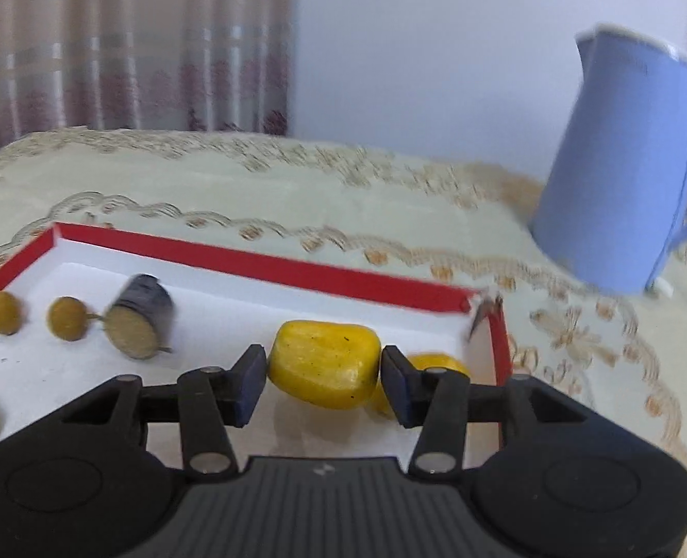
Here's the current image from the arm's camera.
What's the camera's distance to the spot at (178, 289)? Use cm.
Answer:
About 24.1 centimetres.
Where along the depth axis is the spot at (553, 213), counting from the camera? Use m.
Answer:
About 0.327 metres.
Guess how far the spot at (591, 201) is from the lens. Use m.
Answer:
About 0.285 metres.
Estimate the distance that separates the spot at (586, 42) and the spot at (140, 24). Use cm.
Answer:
About 95.0 centimetres.
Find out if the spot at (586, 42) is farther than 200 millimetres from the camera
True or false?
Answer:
True.
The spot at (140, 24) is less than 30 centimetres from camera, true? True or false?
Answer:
False.
